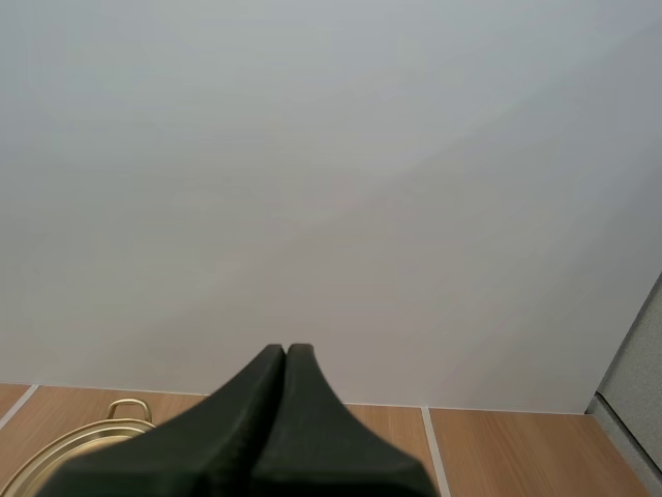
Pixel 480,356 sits 22.9 inches from the camera.
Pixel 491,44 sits 15.3 inches from the camera.
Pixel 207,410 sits 2.8 inches from the camera.
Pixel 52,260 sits 20.4 inches from the camera.
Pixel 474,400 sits 24.5 inches from the camera.
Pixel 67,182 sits 18.4 inches from the camera.
